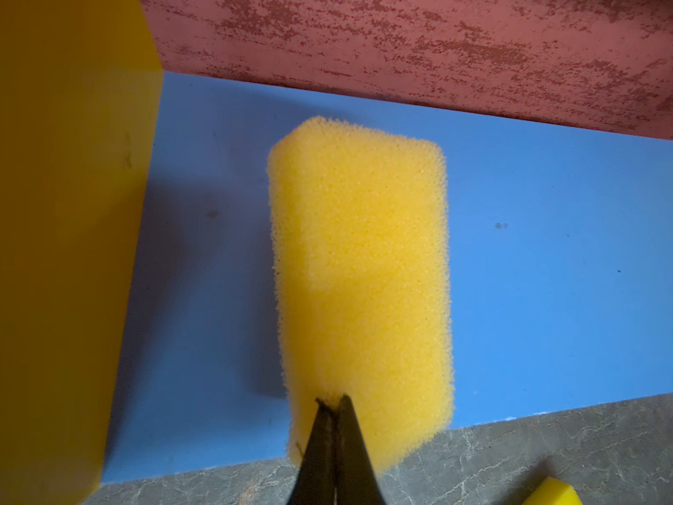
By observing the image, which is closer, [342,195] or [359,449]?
[359,449]

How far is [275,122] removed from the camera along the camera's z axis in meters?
0.182

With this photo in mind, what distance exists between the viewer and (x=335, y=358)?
96 mm

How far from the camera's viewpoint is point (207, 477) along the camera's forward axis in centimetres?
23.1

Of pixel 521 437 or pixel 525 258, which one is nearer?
pixel 525 258

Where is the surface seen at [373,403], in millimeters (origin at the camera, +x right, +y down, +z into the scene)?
(13, 50, 101)

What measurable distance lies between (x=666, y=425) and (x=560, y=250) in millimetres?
341

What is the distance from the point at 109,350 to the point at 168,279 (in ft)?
0.116

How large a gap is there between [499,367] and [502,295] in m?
0.040

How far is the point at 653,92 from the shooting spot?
358mm

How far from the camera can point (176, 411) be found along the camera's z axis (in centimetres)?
12.1

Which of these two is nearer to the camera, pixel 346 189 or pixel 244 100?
pixel 346 189

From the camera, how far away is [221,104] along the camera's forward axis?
17.7cm

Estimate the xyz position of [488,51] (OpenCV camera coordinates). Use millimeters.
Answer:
(161, -199, 301)

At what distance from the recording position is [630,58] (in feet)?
1.034

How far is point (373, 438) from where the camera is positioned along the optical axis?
9.9 centimetres

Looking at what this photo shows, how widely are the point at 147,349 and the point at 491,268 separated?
0.194 m

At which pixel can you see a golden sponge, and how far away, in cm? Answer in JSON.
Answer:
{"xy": [358, 262], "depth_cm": 10.3}
